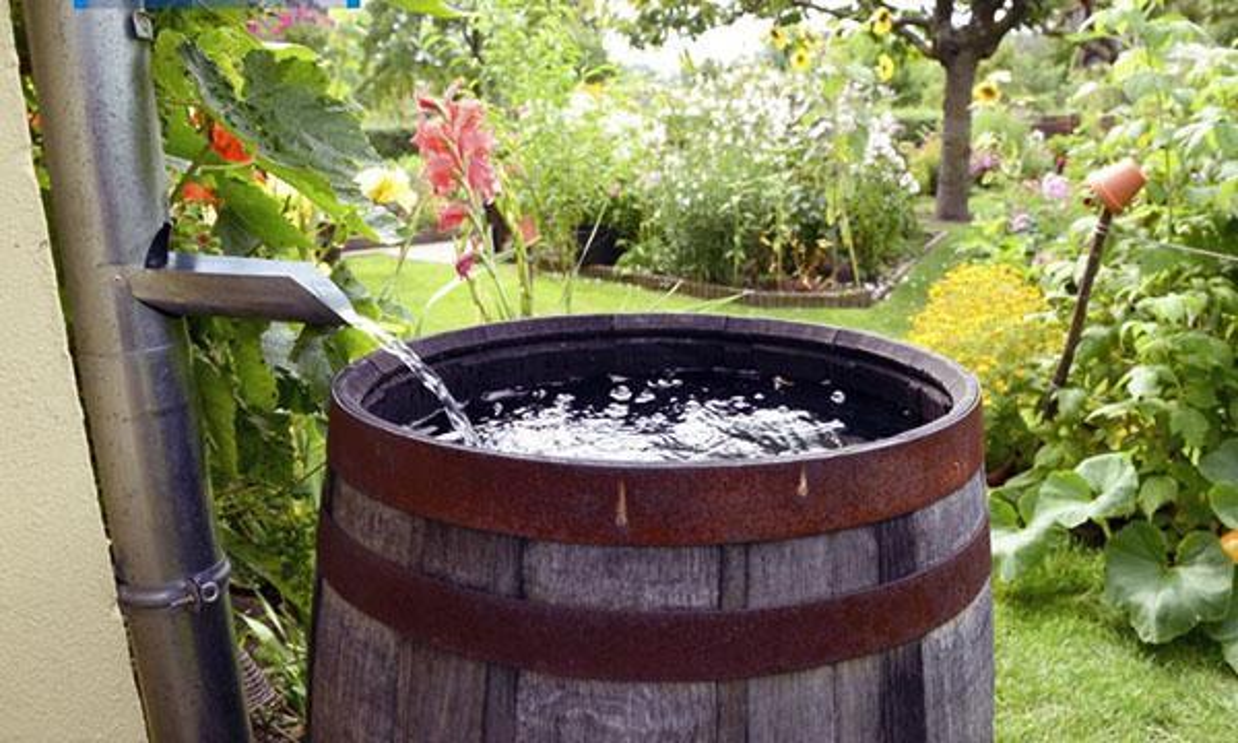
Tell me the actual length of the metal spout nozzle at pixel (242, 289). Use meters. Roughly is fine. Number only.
0.20
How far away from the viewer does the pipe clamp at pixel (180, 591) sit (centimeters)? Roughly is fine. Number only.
167
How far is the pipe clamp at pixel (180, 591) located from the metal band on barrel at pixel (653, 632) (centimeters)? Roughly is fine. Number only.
50
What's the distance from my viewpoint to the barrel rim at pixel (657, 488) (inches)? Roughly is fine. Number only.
57
